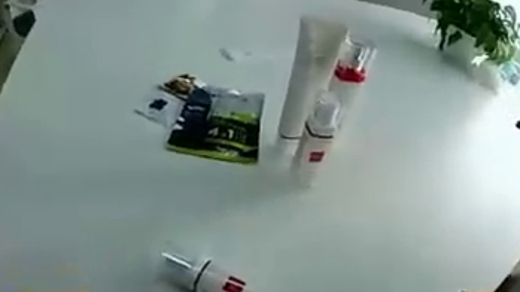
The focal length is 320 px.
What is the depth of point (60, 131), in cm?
35.7
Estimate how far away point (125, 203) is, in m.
0.31
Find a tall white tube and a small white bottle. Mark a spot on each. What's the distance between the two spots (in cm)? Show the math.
Tall white tube: pixel (322, 37), depth ≈ 30.9 cm
Small white bottle: pixel (322, 125), depth ≈ 32.0 cm
Gap across the image ≈ 9.2 cm
Depth gap = 32.0 - 30.9 = 1.1 cm
Total distance = √(gap across the image² + depth gap²) = √(9.2² + 1.1²) = 9.3 cm
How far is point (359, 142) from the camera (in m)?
0.47
